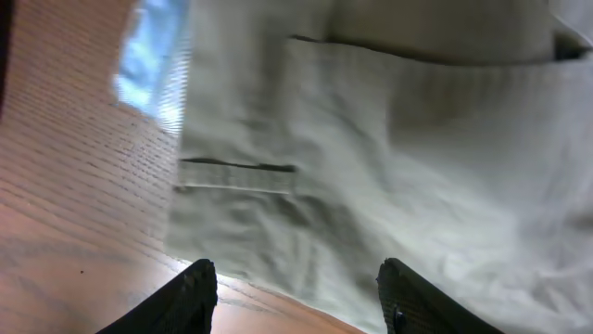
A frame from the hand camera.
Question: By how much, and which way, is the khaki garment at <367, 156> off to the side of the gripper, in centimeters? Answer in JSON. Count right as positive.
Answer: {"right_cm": 4.0}

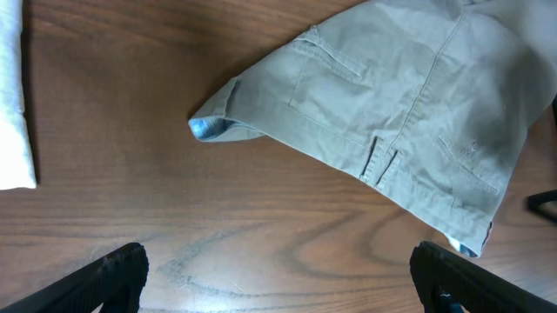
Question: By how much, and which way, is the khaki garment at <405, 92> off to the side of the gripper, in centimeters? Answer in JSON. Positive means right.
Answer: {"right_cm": 15.8}

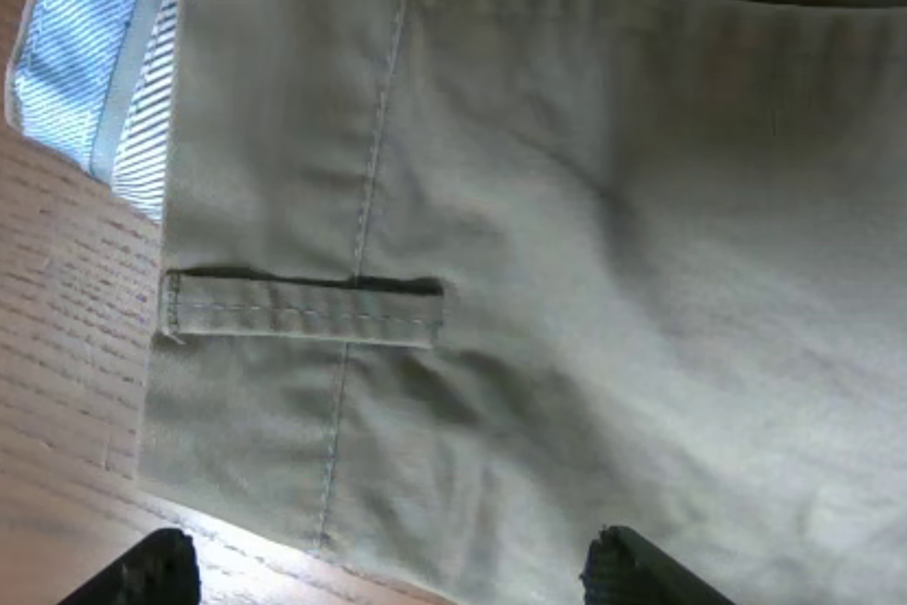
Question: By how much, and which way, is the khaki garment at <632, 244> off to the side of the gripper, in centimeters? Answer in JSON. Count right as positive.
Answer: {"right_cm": 5.6}

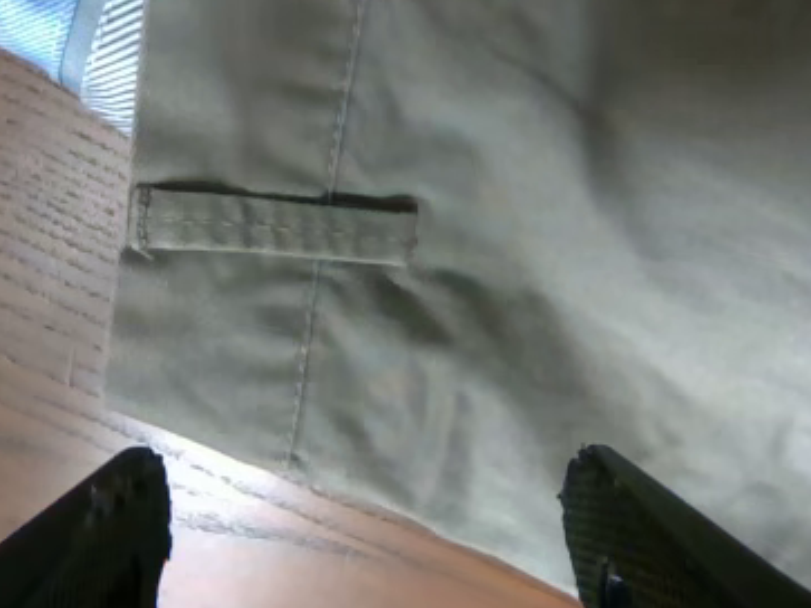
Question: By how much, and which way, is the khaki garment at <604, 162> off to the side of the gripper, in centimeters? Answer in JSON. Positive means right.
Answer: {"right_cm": 5.5}

